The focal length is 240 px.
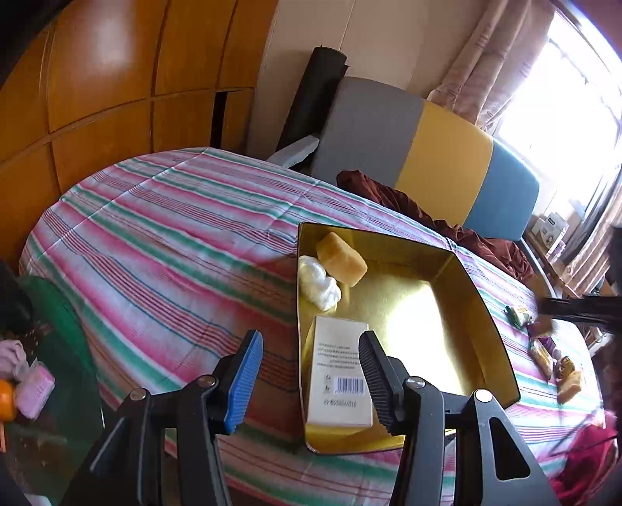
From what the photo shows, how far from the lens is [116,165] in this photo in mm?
441

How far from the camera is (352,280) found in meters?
0.304

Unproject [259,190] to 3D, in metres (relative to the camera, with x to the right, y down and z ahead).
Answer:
(-0.102, -0.169, 0.465)

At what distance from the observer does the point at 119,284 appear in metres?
0.233

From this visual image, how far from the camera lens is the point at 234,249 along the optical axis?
33.0 centimetres

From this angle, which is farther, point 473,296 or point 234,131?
point 234,131

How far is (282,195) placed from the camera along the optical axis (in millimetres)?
466

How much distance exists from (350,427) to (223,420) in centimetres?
11.9

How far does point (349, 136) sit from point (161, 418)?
3.552 ft

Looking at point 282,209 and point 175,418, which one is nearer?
point 175,418

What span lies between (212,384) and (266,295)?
0.214 metres

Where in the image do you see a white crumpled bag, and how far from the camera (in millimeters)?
(320, 282), 281 millimeters

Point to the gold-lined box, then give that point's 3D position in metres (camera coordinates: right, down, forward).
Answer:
[459,280], at (0.249, 0.013, 0.341)

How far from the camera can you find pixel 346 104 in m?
0.844

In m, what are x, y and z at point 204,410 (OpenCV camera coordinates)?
(-0.033, 0.043, 0.060)

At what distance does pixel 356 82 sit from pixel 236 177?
793 mm

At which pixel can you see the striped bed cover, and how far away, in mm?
(162, 234), 315 mm

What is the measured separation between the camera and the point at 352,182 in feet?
1.910

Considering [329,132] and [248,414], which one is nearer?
[248,414]

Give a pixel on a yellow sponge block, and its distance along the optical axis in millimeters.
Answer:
(342, 258), 287 millimeters

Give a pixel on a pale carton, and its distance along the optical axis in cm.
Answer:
(338, 369), 17.7 cm

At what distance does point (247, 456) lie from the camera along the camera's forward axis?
154mm
